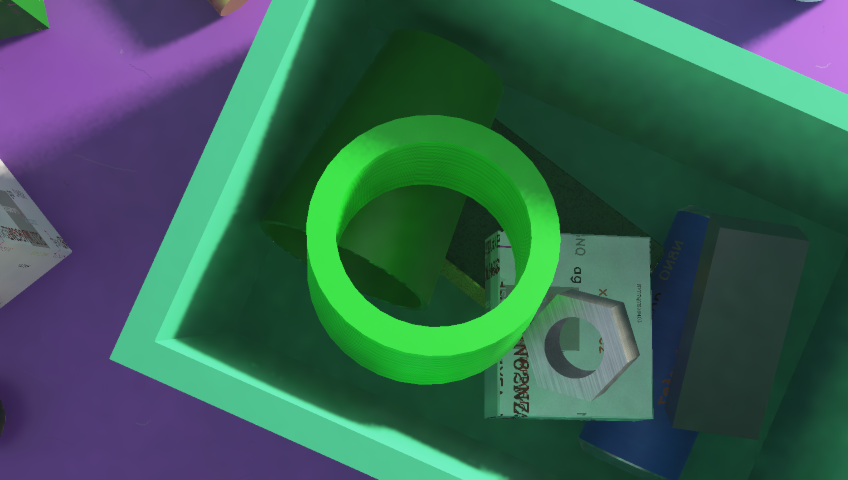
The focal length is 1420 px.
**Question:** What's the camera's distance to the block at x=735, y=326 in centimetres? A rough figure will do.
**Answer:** 65cm

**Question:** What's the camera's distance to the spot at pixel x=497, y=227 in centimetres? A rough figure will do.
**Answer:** 68cm

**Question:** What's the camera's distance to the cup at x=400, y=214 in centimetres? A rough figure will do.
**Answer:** 61cm

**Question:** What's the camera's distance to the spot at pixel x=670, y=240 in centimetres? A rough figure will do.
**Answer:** 71cm

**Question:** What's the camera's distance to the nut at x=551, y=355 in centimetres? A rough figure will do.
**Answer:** 57cm

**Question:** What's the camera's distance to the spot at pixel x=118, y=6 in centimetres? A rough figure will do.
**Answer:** 75cm

